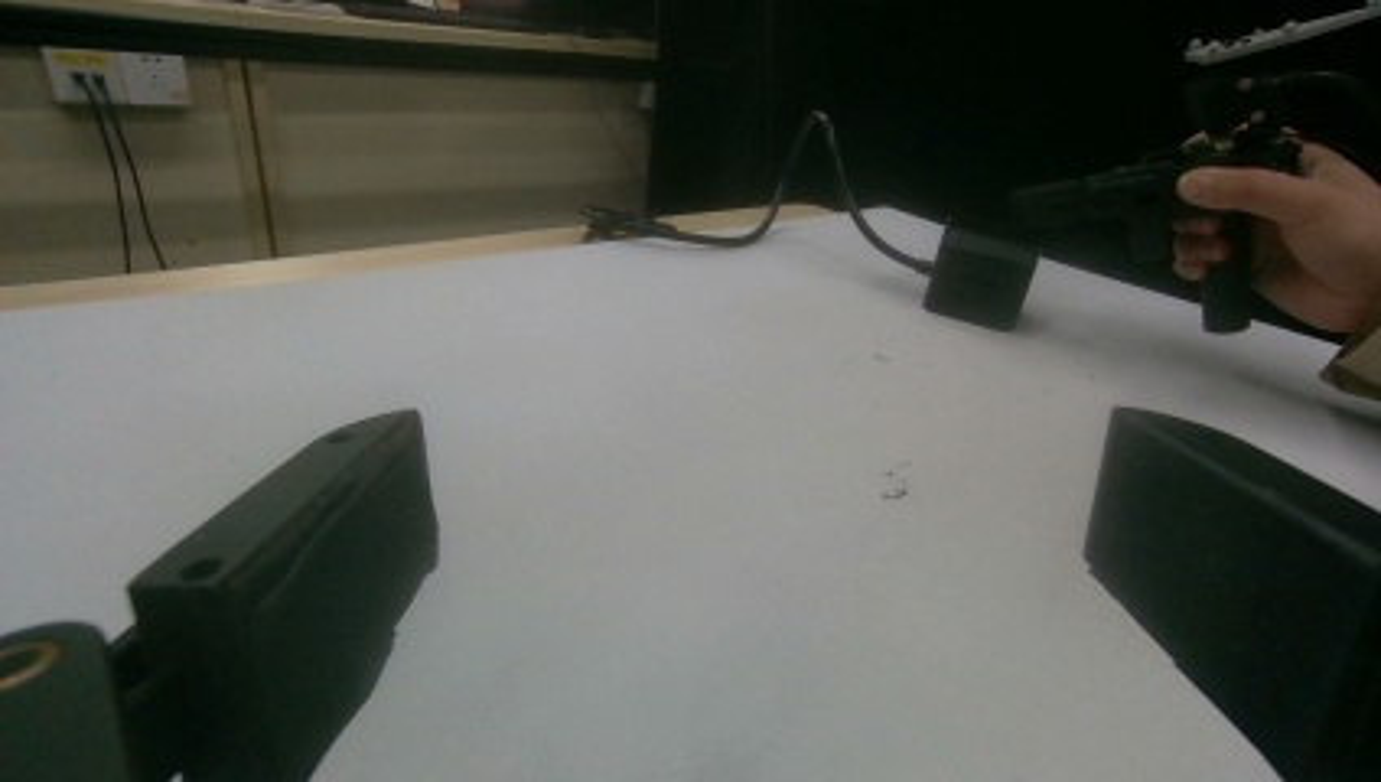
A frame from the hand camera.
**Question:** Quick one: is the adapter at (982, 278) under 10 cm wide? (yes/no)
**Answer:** Yes

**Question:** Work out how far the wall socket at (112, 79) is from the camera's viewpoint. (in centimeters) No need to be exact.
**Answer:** 108 cm, roughly.

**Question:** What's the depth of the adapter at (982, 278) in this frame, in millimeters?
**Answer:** 441 mm.

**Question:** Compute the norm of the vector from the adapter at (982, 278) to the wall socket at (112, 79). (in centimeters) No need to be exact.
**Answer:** Approximately 131 cm.

